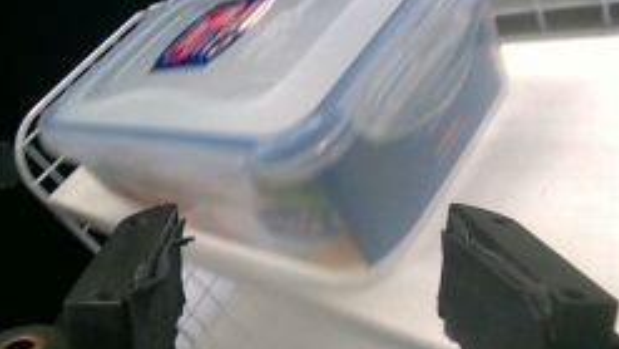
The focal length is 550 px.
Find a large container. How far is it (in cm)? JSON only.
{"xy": [281, 109], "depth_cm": 14.9}
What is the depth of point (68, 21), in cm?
119.9
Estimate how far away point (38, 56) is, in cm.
117.4
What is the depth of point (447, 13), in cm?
16.5
